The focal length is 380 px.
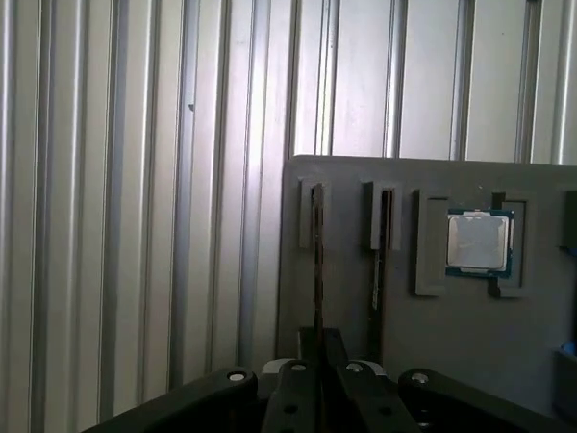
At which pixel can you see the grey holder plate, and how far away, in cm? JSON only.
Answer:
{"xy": [521, 343], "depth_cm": 21.4}

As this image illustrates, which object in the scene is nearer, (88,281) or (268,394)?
(268,394)

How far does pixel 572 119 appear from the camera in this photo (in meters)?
0.220

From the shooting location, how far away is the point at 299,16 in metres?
0.216

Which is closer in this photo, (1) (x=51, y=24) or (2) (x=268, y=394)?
(2) (x=268, y=394)

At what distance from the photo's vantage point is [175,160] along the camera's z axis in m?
0.217

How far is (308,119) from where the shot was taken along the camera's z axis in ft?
0.714

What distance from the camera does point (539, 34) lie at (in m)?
0.219

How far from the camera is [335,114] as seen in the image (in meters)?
0.218

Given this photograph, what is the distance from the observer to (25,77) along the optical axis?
215 mm

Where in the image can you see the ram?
(318, 247)

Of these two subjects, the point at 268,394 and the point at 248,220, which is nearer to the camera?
the point at 268,394

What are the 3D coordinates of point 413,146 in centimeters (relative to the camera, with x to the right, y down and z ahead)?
(7.2, -4.0, 21.8)

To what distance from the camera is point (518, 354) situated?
0.214m

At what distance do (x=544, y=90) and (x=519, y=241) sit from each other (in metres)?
0.091

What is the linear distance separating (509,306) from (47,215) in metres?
0.270

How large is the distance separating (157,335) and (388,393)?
163mm

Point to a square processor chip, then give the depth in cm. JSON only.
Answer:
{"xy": [478, 241], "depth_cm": 20.4}

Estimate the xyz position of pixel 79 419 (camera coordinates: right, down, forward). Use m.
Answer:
(-0.123, 0.119, 0.220)

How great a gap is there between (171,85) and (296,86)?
71 millimetres
